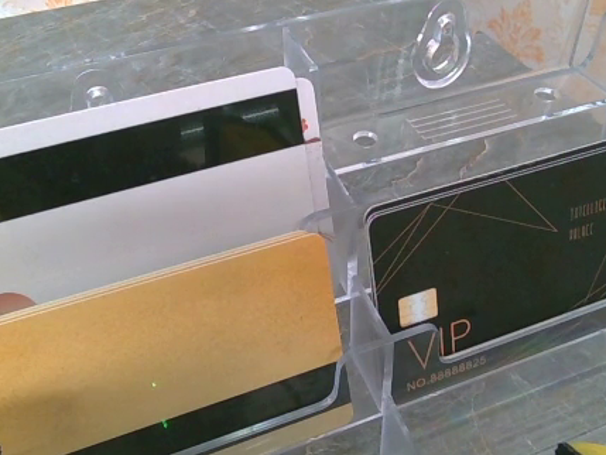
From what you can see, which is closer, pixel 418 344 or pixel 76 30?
pixel 418 344

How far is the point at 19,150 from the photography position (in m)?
0.106

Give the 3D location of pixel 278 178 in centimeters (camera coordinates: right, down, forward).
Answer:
(-0.6, -1.1, 12.6)

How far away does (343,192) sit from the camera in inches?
5.15

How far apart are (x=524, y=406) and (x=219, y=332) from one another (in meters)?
0.108

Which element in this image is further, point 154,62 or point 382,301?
point 154,62

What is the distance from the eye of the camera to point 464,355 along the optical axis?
0.150m

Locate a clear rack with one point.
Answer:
(495, 13)

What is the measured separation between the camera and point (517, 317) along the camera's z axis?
6.02 inches

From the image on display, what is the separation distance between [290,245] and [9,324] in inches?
2.40

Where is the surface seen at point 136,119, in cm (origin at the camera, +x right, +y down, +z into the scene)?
(-3.4, -2.2, 11.3)

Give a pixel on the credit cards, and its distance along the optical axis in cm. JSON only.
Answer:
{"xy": [134, 337], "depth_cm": 11.8}

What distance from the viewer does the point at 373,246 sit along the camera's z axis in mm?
132

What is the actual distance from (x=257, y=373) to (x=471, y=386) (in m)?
0.083

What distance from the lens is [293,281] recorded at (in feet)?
0.416

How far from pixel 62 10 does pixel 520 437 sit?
1.214 feet

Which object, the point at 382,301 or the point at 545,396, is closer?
the point at 382,301

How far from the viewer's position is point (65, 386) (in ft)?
0.377

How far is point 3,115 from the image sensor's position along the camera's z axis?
0.940 feet
